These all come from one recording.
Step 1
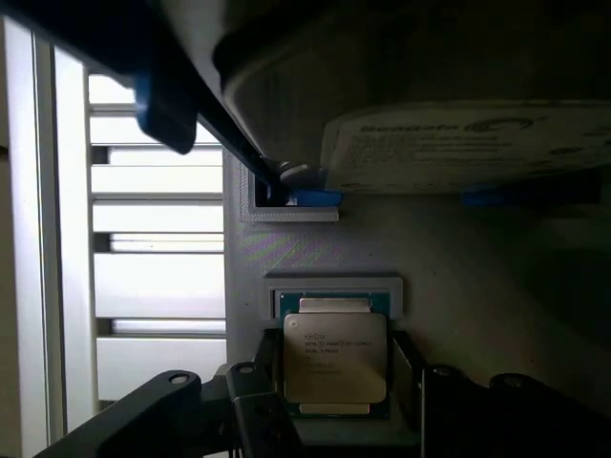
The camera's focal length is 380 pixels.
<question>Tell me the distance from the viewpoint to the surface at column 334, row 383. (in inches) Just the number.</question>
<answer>5.8</answer>
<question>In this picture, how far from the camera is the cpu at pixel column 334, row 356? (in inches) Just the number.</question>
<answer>5.8</answer>
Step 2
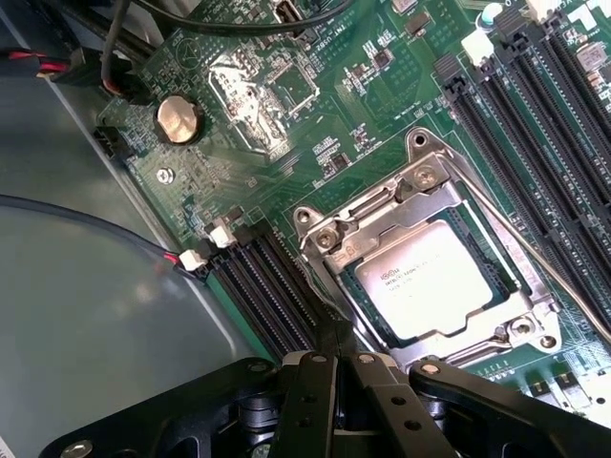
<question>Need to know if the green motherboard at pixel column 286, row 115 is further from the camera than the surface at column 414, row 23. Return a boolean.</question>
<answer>True</answer>
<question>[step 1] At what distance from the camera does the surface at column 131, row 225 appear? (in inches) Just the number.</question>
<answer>6.7</answer>
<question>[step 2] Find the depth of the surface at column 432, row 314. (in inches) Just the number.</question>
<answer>6.0</answer>
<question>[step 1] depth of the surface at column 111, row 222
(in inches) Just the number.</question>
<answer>6.7</answer>
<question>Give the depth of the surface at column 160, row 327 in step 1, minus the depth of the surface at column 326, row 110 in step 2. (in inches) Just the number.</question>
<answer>0.9</answer>
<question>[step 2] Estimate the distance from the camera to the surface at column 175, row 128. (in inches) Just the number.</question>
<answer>6.5</answer>
